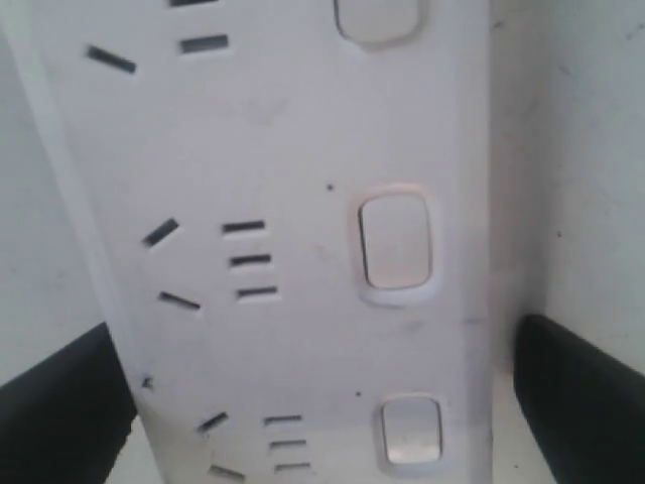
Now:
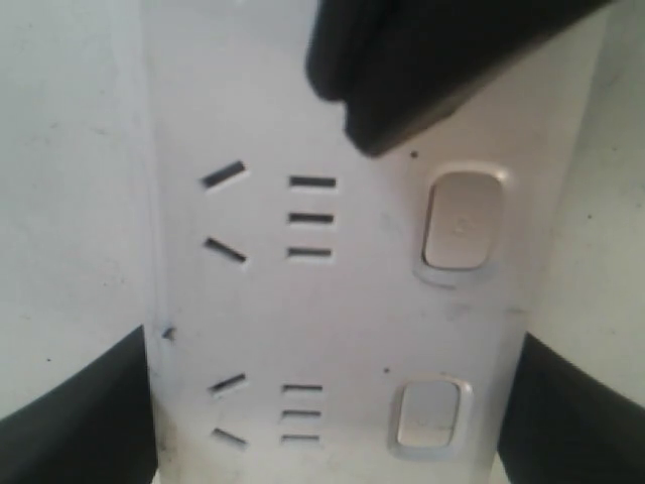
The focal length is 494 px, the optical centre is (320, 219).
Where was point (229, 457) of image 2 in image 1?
out of view
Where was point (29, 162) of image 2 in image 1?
[54, 303]
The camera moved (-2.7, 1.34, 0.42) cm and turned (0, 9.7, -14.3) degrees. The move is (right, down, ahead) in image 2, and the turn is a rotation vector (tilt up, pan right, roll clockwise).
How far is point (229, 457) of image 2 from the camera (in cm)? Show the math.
Same point in image 1: out of view, so can't triangulate
Estimated depth ~ 8.8 cm
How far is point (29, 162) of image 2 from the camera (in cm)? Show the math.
Same point in image 1: (54, 303)
Lens distortion: small
With the camera's turn undone = (54, 303) rotated by (0, -9.7, 14.3) degrees = (-80, 225)
Shift in x = -80 - 29 = -109 px
Pixels from centre = -80 - 320 = -400 px
Depth = (focal length * move right - pixels from centre * move ahead) / shift = (494 * (-2.7) - (-400) * 0.42) / (-109) = (-1333.8 - (-168)) / (-109) = -1165.8 / (-109) = 10.7 cm
